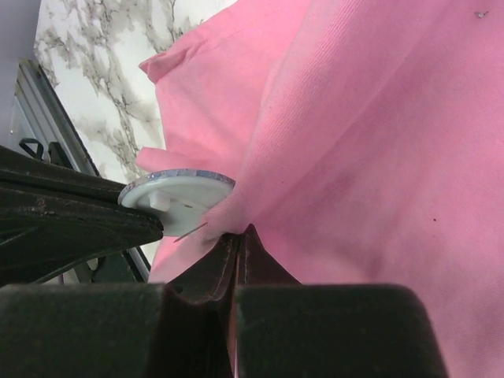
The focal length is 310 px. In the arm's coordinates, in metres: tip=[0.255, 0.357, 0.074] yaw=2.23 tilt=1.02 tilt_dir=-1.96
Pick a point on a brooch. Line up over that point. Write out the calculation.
Brooch: at (177, 193)
Going straight down, the gripper lands at: (299, 219)
Error right in the picture ~ 0.019 m (as if seen from straight overhead; perspective puts the point's pixel left of the landing spot)
Error up in the picture ~ 0.021 m
Picture right, in the arm's axes = (cos(yaw), sin(yaw)) = (cos(2.23), sin(2.23)) = (-0.612, 0.790)
Picture up, in the arm's axes = (-sin(yaw), cos(yaw)) = (-0.790, -0.612)
Move = error right * picture right + error up * picture up = 0.019 * (-0.612, 0.790) + 0.021 * (-0.790, -0.612) = (-0.028, 0.002) m
Goal = tip + move = (0.255, 0.357) + (-0.028, 0.002) = (0.227, 0.359) m
Distance to move = sqrt((-0.028)**2 + 0.002**2) = 0.028 m
Lined up to begin with (within 0.02 m)? 0.028 >= 0.02, so no
